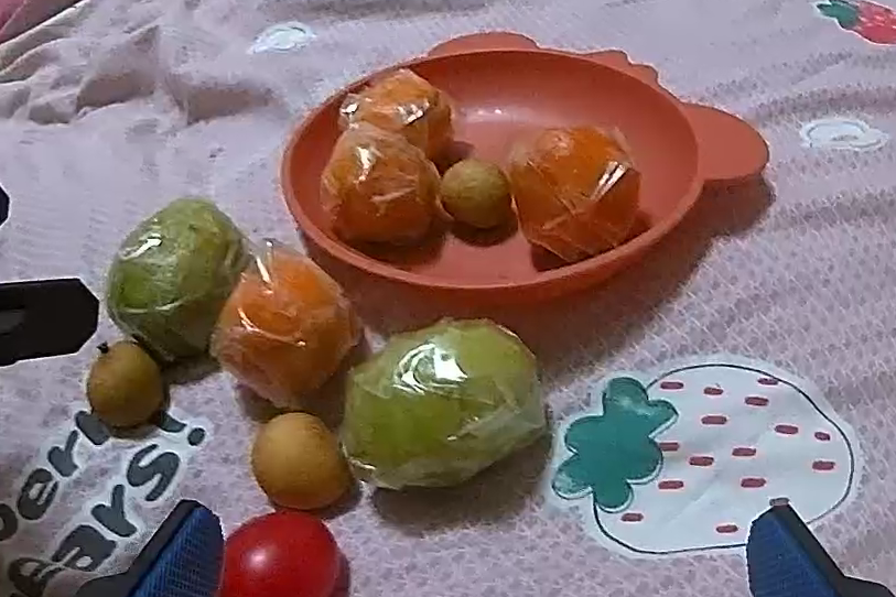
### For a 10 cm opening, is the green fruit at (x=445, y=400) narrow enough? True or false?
true

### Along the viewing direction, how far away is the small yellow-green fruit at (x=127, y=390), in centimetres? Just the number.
18.4

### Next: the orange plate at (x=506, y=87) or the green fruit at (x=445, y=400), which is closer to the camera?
green fruit

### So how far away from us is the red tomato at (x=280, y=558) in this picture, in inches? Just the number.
5.6

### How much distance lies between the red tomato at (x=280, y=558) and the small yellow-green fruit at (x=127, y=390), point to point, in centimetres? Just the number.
8.2

